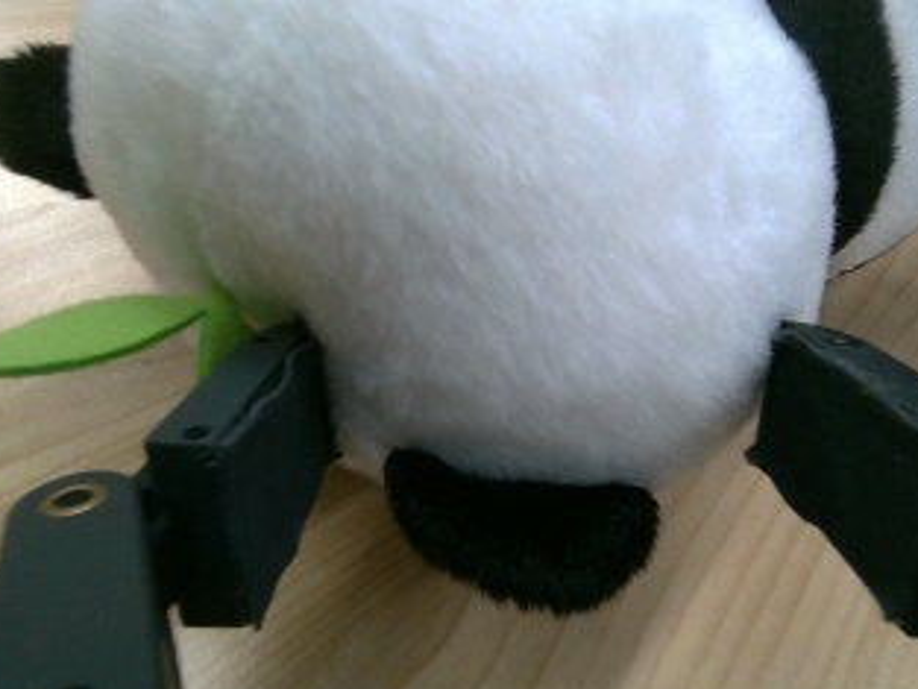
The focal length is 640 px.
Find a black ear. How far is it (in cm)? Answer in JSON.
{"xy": [546, 543], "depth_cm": 8.1}
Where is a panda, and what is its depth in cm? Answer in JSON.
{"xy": [544, 192], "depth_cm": 7.3}
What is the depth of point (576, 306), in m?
0.076
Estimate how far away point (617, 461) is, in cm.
8.5
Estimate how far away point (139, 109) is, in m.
0.084
